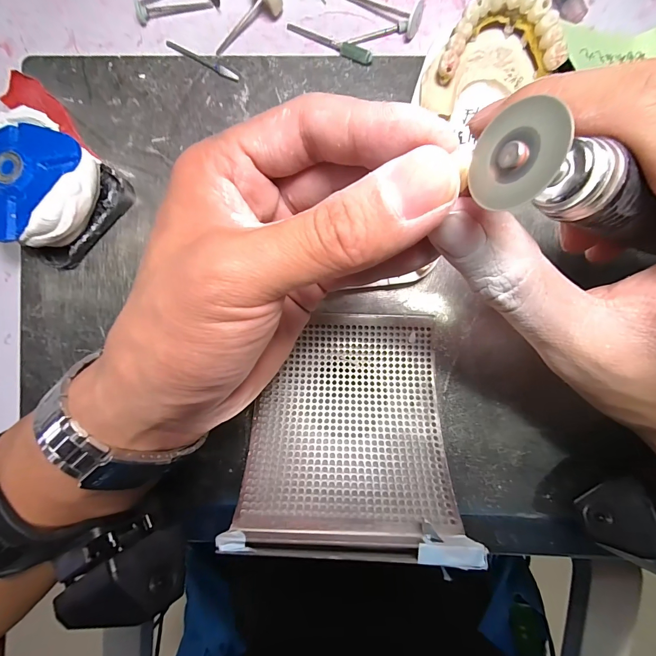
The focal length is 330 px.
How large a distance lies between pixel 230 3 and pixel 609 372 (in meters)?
0.267

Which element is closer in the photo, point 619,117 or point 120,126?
point 619,117

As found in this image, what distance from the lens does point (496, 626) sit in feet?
1.073

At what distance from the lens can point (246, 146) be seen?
102 mm

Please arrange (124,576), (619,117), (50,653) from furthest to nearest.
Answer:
(50,653), (124,576), (619,117)

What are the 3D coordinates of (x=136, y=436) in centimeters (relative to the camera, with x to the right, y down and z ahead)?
(-6.6, 3.7, 11.5)

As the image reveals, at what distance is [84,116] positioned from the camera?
20.0cm

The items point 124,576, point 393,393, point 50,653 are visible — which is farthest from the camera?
point 50,653

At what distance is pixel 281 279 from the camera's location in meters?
0.087

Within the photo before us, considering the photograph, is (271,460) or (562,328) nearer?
(562,328)

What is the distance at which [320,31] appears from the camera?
0.195 m

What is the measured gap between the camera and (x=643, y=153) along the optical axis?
0.247ft

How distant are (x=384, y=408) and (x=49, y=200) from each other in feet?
0.663

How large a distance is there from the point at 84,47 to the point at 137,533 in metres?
0.275

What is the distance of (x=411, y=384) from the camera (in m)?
0.183

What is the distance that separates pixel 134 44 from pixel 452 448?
30.6 cm

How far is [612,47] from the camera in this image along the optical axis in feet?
0.619

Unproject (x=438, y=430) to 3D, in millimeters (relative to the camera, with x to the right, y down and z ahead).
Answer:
(57, 53, 173)

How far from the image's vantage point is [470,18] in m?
0.158

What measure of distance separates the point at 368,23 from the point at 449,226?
18.4 centimetres

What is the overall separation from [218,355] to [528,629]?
471 millimetres

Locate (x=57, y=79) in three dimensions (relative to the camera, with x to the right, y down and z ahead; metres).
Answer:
(-0.162, -0.148, 0.199)

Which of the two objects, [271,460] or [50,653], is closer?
[271,460]
